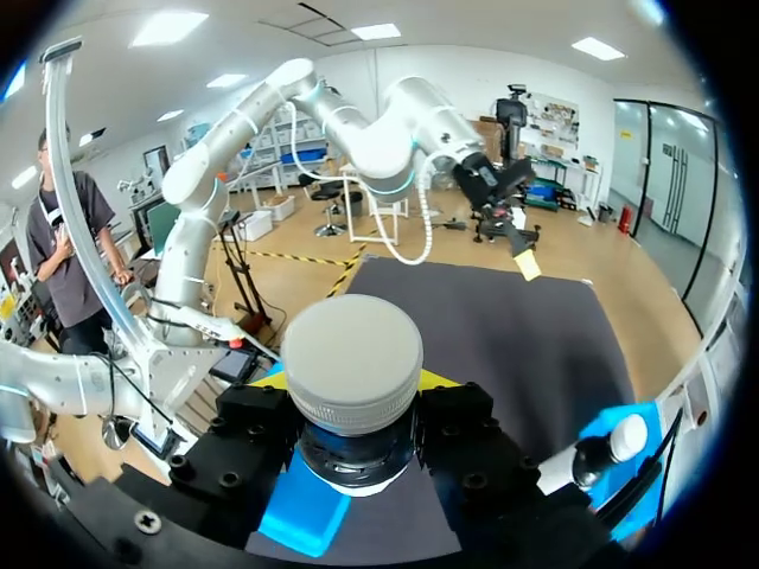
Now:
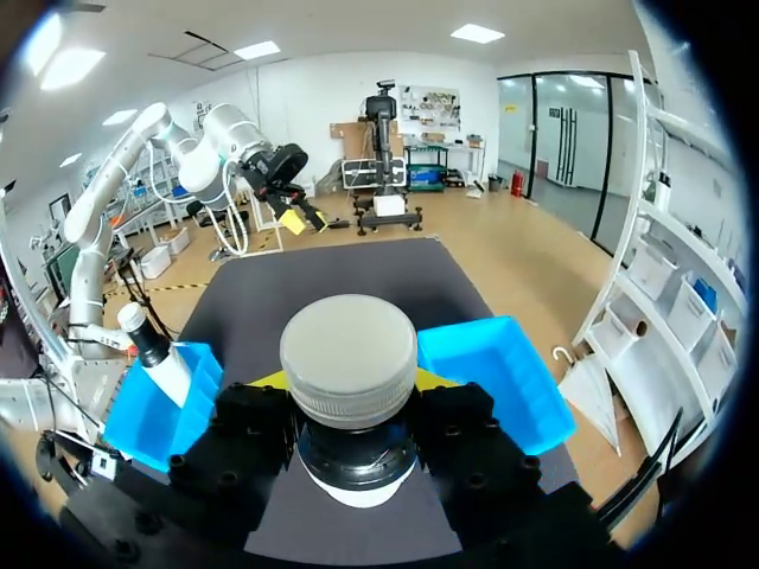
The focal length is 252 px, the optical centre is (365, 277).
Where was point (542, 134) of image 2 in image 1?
[654, 171]
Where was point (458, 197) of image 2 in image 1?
[570, 220]
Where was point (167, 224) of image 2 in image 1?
[272, 189]
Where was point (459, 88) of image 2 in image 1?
[578, 103]
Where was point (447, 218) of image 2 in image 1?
[559, 242]
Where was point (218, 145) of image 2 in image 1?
[416, 128]
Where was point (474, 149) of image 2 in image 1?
[590, 173]
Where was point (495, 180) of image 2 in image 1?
[605, 210]
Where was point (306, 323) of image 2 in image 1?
moved
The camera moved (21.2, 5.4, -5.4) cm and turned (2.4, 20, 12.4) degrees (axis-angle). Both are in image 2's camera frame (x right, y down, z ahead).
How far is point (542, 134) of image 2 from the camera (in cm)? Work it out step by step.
Match in image 1: (654, 171)
Lens distortion: too large to triangulate
Estimated depth ~ 303.3 cm
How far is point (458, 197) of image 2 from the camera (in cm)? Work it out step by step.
Match in image 1: (570, 220)
Lens distortion: too large to triangulate
Estimated depth ~ 358.8 cm
